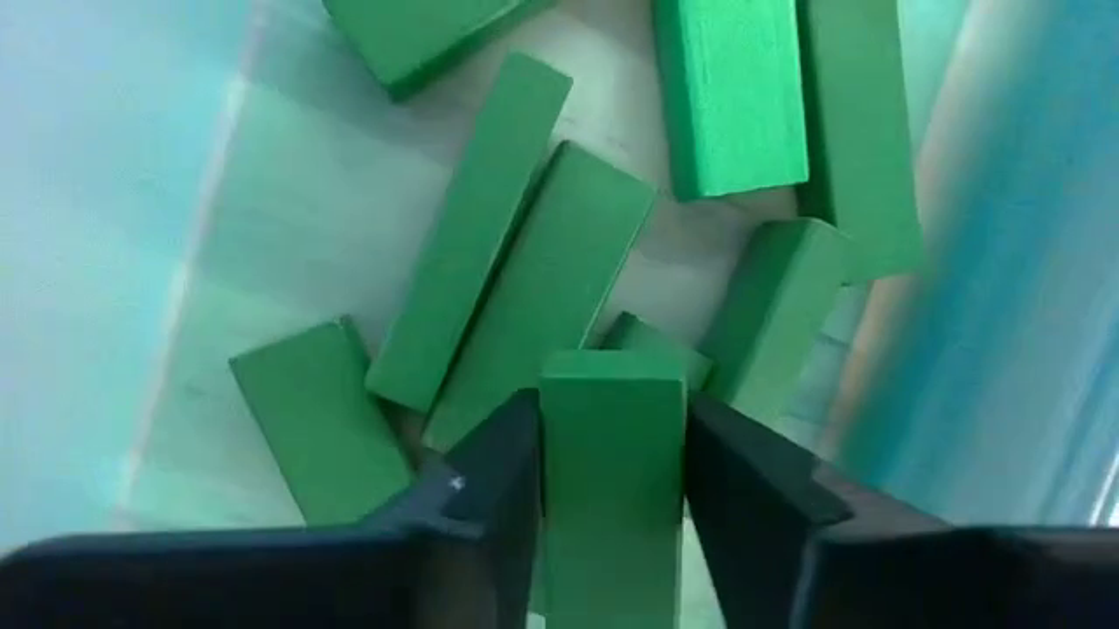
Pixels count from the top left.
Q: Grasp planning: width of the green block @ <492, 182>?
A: 1.4cm
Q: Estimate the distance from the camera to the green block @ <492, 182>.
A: 12.1cm
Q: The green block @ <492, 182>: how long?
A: 7.8cm
